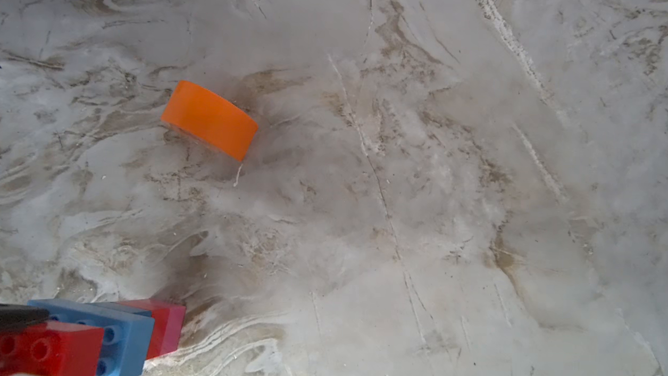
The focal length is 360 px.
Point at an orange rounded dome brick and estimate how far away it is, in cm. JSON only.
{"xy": [199, 111], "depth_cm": 25.6}
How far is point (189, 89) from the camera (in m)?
0.257
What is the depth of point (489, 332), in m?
0.264
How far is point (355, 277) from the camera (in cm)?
27.3
